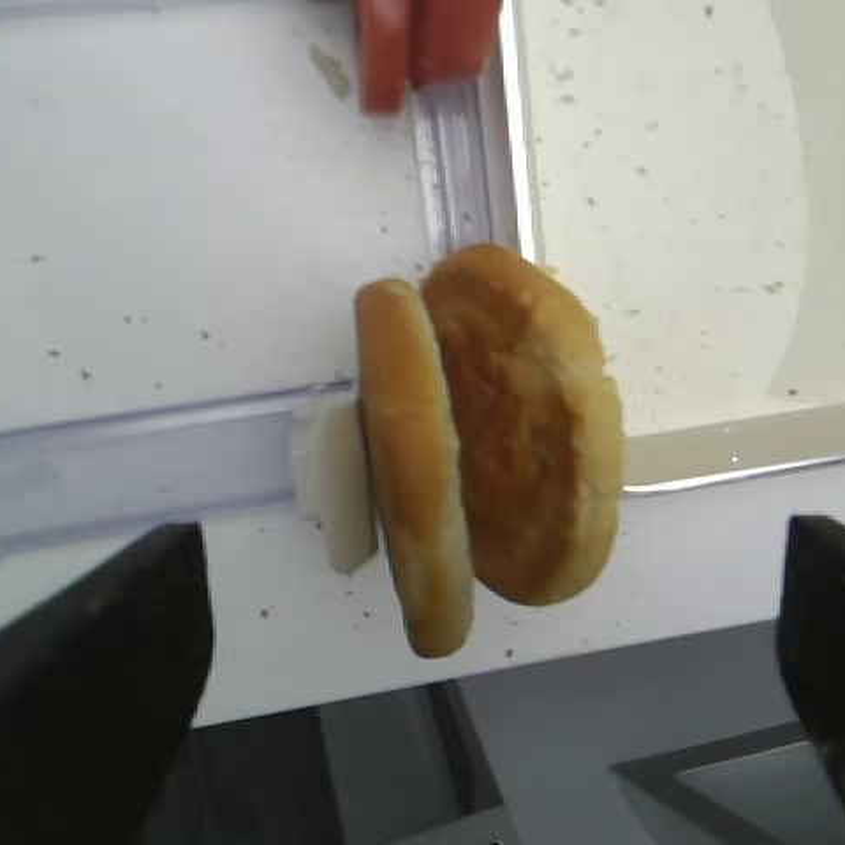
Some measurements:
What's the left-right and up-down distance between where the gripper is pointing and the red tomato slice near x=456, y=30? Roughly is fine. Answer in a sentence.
To point right at the red tomato slice near x=456, y=30, I need to shift 1 centimeter to the left and 7 centimeters up.

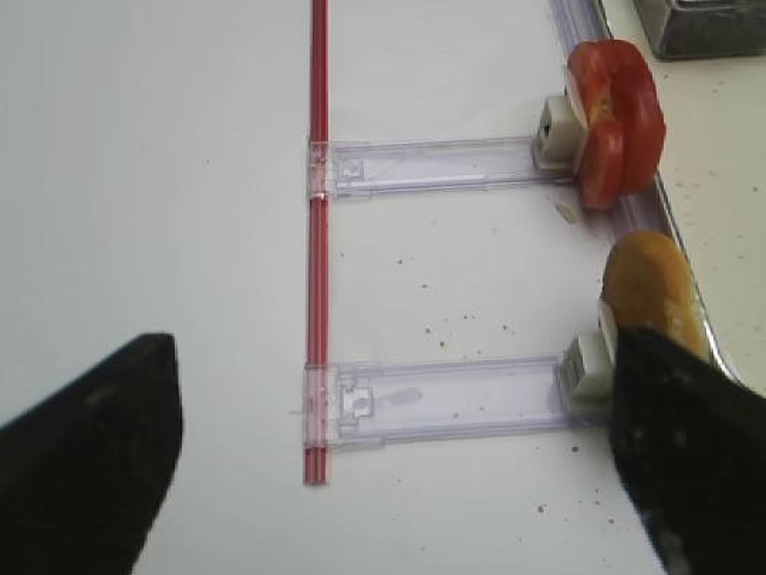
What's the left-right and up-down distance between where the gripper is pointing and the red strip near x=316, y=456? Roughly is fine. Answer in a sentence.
To point right at the red strip near x=316, y=456, I need to shift 3 centimeters to the left and 15 centimeters down.

